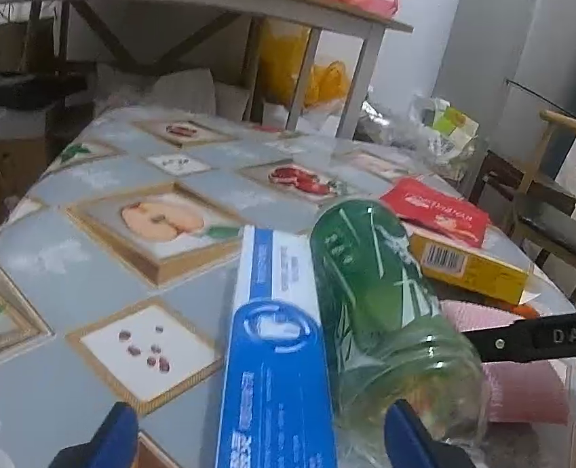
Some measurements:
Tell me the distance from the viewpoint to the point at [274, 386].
0.17 m

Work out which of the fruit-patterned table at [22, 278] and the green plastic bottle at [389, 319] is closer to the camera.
The green plastic bottle

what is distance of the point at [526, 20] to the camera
1.47 m

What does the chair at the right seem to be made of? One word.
wood

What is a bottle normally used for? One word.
storage

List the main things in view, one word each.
table, bottle, box, packet, bags, chair

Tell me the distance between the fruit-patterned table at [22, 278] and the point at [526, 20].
2.03 m

